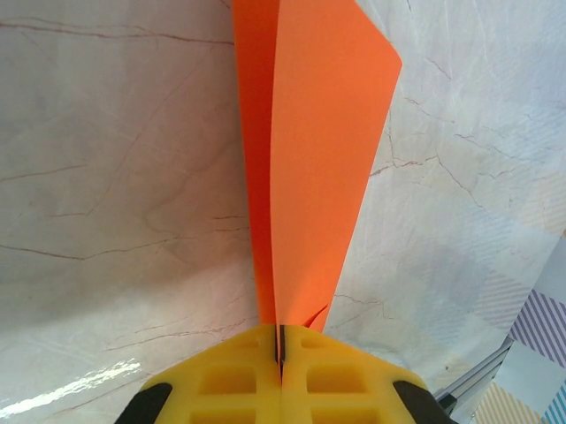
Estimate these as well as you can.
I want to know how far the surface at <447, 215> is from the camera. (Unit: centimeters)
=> It's about 20.7 cm away.
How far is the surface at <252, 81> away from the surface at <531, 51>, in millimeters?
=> Just about 182 mm.
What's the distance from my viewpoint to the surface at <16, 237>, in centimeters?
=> Roughly 7.5 cm.
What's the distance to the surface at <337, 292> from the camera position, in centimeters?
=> It's about 16.4 cm away.
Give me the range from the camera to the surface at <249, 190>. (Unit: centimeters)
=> About 10.7 cm from the camera.
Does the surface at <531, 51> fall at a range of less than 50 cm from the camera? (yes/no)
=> yes
